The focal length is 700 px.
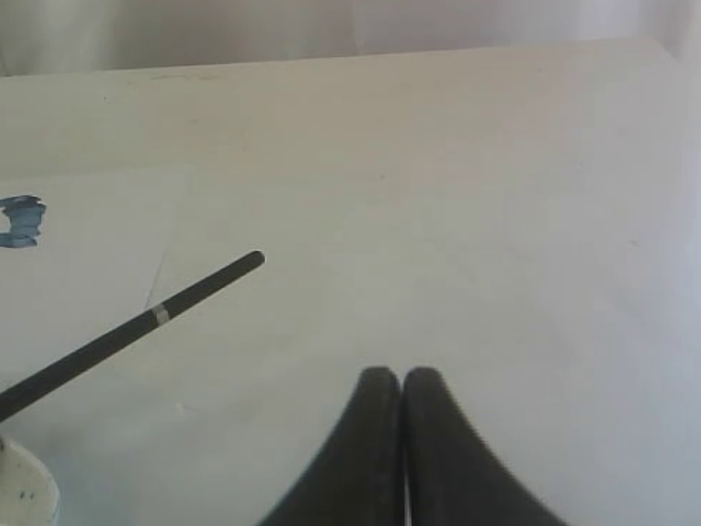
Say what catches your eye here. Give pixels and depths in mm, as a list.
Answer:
- triangle [23, 221]: 496 mm
- brush [118, 337]: 342 mm

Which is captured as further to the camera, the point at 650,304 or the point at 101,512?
the point at 650,304

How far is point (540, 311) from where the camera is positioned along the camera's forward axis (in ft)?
1.255

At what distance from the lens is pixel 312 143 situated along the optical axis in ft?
1.877

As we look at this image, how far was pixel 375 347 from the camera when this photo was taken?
14.53 inches

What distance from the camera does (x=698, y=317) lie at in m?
0.370

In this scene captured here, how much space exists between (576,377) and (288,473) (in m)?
0.145

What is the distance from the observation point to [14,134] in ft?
2.014

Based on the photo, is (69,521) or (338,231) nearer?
(69,521)

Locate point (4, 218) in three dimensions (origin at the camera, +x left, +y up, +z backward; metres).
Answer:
(0.237, 0.031, -0.501)

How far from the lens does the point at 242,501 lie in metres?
0.300

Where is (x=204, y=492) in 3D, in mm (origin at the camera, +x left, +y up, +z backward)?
(61, -96, -306)

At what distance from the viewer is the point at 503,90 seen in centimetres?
63.7

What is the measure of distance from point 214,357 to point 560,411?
6.90 inches

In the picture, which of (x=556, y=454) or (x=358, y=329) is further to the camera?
(x=358, y=329)

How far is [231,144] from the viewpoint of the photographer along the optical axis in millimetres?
578

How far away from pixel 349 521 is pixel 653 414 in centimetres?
28.5

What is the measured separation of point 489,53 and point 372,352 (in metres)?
0.462
